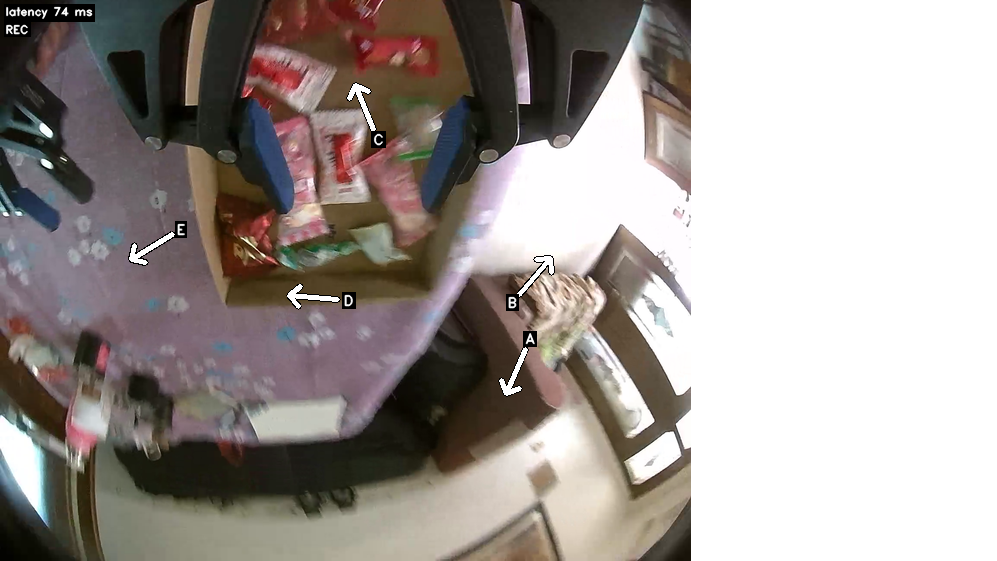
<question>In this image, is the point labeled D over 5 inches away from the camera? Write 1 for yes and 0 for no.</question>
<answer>1</answer>
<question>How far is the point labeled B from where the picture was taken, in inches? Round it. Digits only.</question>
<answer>61</answer>
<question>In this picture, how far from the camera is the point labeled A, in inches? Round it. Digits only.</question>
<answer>40</answer>
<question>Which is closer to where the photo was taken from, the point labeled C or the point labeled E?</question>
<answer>point labeled C</answer>
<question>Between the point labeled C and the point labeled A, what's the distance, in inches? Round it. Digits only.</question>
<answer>51</answer>
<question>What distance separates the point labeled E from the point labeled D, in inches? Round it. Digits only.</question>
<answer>7</answer>
